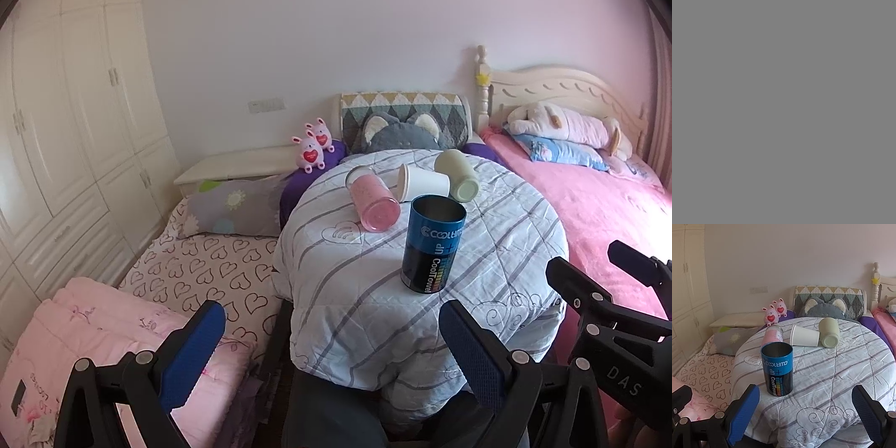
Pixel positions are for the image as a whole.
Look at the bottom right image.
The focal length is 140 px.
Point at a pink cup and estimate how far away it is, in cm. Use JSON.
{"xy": [773, 334], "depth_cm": 43.0}
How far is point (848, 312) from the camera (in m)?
1.149
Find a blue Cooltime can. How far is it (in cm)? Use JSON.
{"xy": [778, 368], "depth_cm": 25.9}
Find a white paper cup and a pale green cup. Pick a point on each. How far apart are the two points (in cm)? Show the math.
White paper cup: pixel (804, 336), depth ≈ 45.3 cm
Pale green cup: pixel (829, 332), depth ≈ 44.4 cm
Offset across the image ≈ 8.2 cm
Depth offset = 45.3 - 44.4 = 0.9 cm
Total distance = √(offset across the image² + depth offset²) = √(8.2² + 0.9²) = 8.2 cm
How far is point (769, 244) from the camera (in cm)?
118.0
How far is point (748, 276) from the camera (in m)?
1.439
